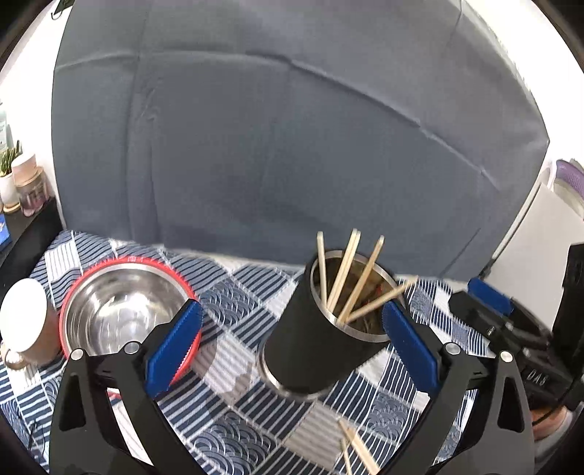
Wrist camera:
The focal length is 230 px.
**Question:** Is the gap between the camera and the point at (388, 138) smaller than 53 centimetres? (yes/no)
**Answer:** Yes

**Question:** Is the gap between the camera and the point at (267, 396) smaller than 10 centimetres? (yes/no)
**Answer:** No

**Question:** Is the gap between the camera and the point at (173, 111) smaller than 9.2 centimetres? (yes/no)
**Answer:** No

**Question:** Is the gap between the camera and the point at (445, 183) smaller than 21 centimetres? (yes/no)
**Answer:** No

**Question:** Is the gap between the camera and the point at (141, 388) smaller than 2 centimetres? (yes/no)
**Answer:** No

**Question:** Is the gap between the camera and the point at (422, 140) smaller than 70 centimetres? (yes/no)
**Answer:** Yes

